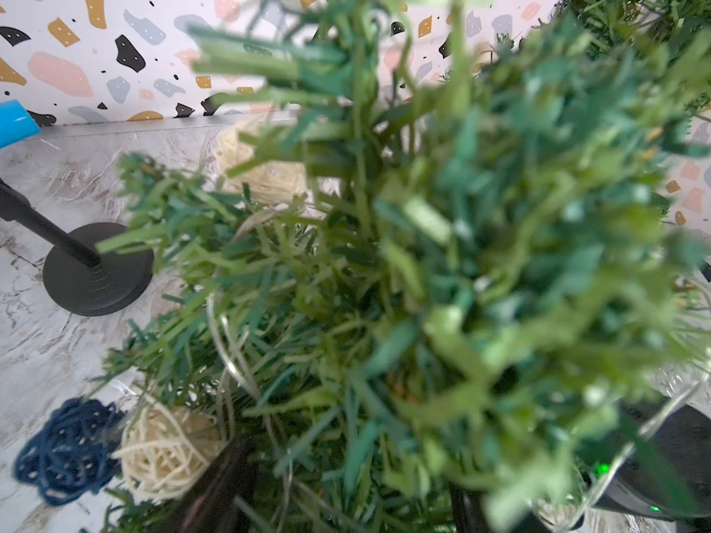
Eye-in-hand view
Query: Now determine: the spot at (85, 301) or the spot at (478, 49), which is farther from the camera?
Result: the spot at (478, 49)
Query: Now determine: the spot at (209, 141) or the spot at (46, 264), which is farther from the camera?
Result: the spot at (209, 141)
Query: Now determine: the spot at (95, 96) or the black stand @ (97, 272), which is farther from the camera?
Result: the spot at (95, 96)
